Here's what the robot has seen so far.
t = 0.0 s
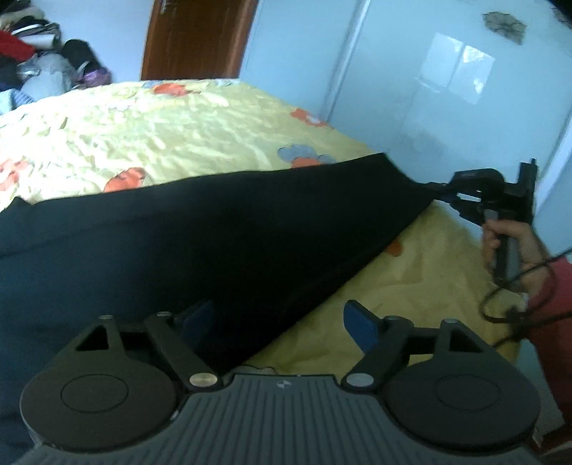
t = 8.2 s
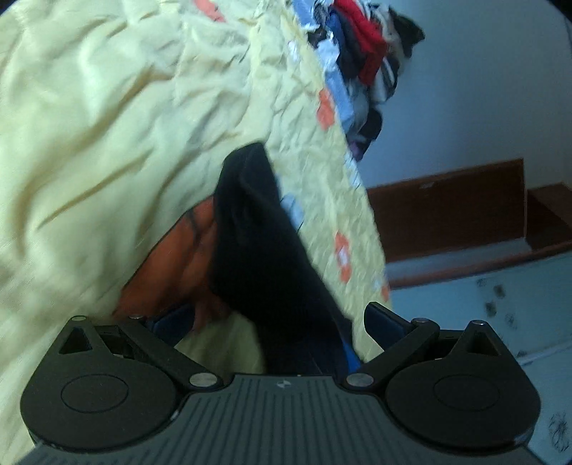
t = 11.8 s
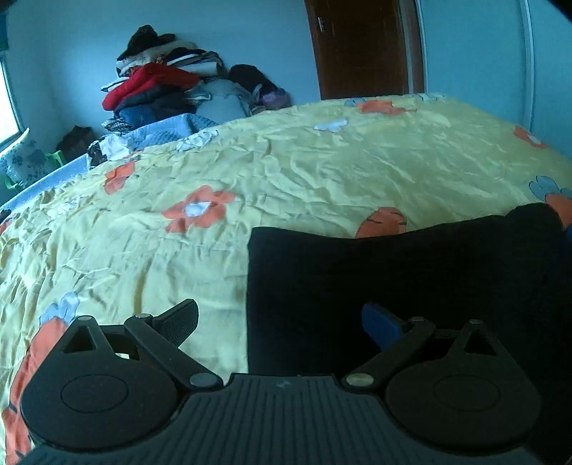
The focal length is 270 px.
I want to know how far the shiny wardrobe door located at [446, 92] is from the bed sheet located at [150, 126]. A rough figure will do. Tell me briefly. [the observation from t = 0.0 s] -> Estimated: 731 millimeters.
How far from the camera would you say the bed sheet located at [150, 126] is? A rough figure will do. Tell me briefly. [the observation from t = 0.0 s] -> Roughly 344 millimeters from the viewpoint.
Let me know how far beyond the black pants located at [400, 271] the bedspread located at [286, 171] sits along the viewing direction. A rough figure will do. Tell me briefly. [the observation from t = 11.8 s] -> Looks like 162 millimeters.
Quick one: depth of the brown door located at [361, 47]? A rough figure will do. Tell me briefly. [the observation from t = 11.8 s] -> Looks like 1899 millimeters.
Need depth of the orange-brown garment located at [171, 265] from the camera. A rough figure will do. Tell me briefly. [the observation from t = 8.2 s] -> 138 millimeters, roughly.
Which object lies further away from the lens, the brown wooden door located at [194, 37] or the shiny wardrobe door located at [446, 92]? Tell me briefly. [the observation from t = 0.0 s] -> The brown wooden door is farther.
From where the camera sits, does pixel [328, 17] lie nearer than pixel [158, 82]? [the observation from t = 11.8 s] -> no
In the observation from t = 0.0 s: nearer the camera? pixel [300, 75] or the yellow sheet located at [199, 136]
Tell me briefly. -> The closer one is the yellow sheet located at [199, 136].
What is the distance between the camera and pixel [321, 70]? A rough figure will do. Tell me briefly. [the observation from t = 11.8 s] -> That's 2030 millimeters.
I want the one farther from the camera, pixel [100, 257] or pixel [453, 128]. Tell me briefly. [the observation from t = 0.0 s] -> Pixel [453, 128].
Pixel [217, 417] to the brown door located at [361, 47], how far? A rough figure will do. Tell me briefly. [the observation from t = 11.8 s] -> The distance is about 2688 millimeters.
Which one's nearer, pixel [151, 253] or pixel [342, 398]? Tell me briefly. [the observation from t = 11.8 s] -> The closer one is pixel [342, 398].
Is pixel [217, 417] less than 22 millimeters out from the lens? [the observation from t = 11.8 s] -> no
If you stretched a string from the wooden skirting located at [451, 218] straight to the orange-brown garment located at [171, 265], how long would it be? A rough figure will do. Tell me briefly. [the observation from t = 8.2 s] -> It comes to 2936 millimeters.
